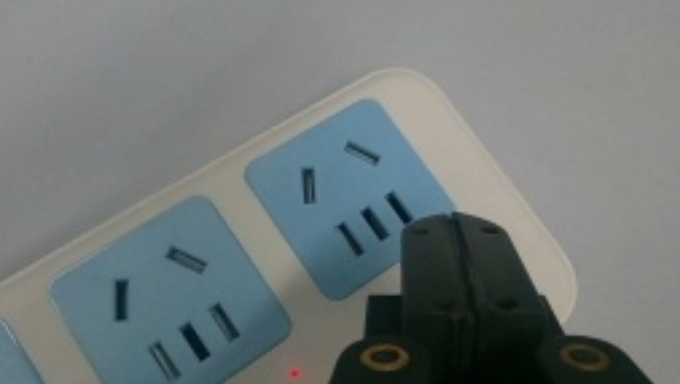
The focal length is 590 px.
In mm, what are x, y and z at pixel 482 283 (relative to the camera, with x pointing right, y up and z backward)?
(20, -13, -81)

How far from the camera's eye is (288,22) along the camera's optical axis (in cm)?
17.1

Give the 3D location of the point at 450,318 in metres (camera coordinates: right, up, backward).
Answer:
(0.015, -0.017, -0.076)

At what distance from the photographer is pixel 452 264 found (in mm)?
87

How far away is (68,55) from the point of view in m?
0.162

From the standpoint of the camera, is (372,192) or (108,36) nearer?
(372,192)

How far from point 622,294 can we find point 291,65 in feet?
0.368

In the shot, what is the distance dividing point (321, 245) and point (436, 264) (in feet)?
0.123

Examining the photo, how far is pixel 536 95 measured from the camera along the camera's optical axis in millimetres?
171

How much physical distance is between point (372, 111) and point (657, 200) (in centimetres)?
9.5

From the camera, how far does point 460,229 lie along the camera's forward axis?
0.094 m

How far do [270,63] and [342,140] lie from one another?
0.164ft

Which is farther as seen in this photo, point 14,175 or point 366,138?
point 14,175

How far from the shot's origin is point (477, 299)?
7.8 centimetres

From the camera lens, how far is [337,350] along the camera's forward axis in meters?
0.113

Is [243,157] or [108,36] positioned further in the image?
[108,36]

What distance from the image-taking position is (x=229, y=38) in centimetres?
16.8

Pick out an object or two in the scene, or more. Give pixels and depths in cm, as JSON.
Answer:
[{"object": "end socket panel", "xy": [348, 192], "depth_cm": 12.4}]
